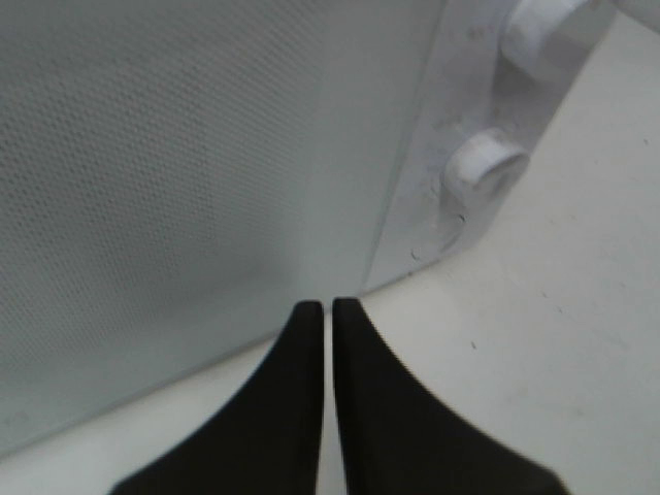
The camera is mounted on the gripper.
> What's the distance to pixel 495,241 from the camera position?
0.355 meters
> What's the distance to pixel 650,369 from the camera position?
0.300 meters
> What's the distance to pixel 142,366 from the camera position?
0.240 meters
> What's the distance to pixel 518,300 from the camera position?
0.324 meters
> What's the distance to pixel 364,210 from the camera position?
0.229 meters
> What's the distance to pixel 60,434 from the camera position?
0.249 meters
